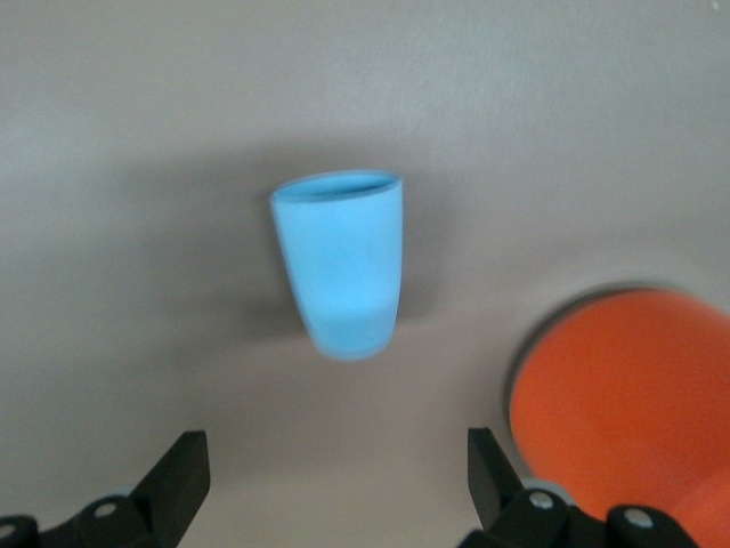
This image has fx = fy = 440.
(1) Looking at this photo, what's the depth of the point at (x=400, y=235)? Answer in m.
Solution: In camera coordinates, the point at (x=400, y=235) has a depth of 0.267 m.
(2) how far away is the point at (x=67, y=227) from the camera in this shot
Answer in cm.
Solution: The range from the camera to the point at (x=67, y=227) is 29.4 cm.
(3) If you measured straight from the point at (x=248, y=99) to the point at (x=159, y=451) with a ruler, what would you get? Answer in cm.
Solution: The 3D distance between the point at (x=248, y=99) and the point at (x=159, y=451) comes to 27.5 cm.
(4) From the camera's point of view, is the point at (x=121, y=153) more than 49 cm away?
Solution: no
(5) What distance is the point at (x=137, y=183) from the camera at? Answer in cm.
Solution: The point at (x=137, y=183) appears at a camera distance of 28.6 cm.
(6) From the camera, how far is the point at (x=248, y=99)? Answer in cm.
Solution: The distance between the lens and the point at (x=248, y=99) is 27.3 cm.
